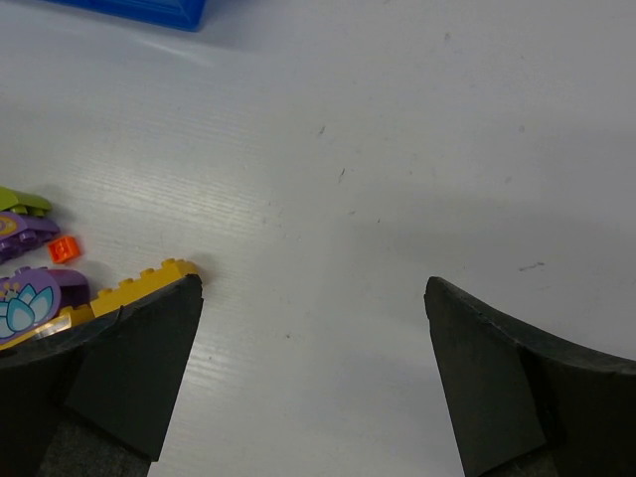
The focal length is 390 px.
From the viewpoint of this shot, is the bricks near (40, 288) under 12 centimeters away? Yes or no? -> No.
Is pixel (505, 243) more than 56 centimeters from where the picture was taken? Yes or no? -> No.
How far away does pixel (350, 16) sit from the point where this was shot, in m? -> 0.299
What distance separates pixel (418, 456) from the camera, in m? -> 0.269
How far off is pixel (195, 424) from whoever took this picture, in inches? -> 10.9
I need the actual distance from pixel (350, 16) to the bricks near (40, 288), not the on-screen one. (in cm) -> 29.6
